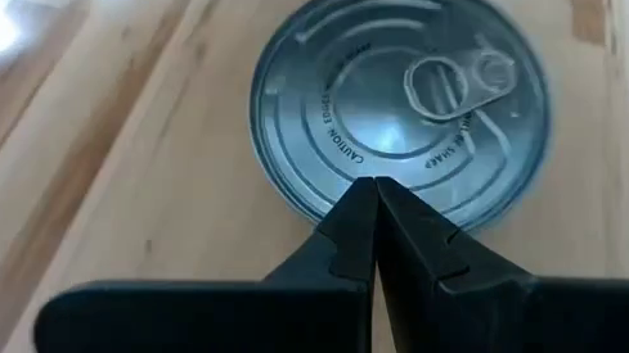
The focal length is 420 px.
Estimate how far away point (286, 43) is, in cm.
12.6
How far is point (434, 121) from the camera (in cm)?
11.7
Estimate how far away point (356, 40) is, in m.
0.126
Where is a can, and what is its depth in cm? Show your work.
Location: (341, 130)
Edge pixels: (251, 93), (549, 108)
Apparent size = sqrt((549 - 251)^2 + (108 - 93)^2) = 298 px
Actual size: about 8.5 cm
Depth = focal length * actual size / apparent size = 420 * 8.5 / 298 = 12.0 cm
